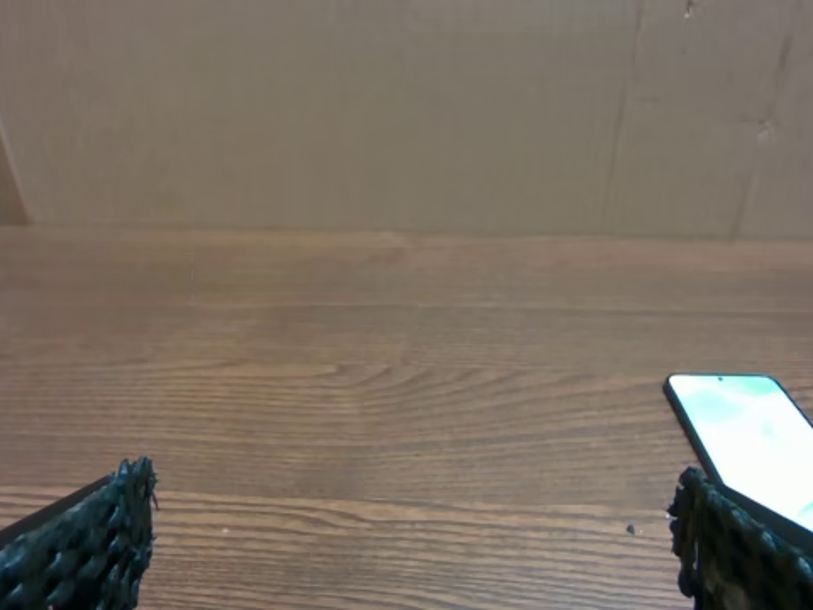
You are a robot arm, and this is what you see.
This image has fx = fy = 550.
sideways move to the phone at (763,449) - right: 20 cm
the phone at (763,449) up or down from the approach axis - down
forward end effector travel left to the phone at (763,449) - 18 cm
